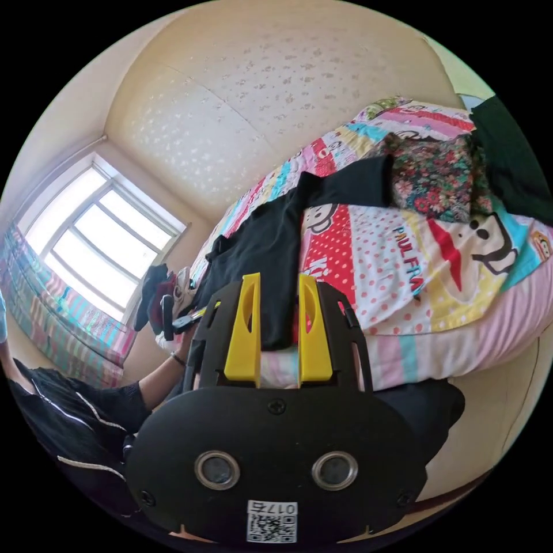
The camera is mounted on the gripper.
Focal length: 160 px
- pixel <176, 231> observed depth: 2085 millimetres.
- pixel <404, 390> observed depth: 140 millimetres.
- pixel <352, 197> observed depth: 381 millimetres.
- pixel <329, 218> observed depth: 420 millimetres.
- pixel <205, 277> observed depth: 946 millimetres.
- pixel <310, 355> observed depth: 67 millimetres.
